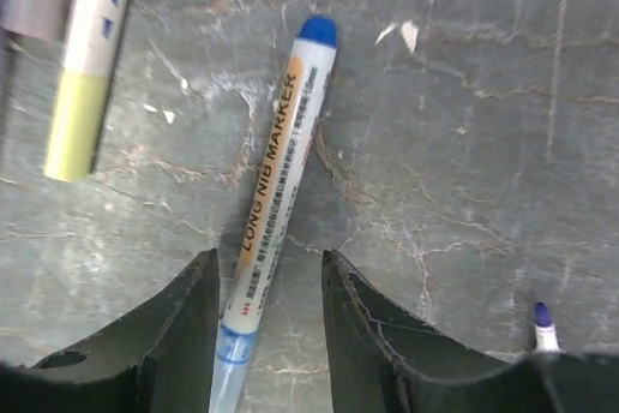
Tell the distance of the fingers tips to the blue cap @ (318, 30).
2.6 inches
What is the remaining forward travel for the fingers to reach the long white marker @ (308, 70)?
1.4 inches
Tell me which way, left or right, the TCP should go for the long white marker @ (308, 70).
right
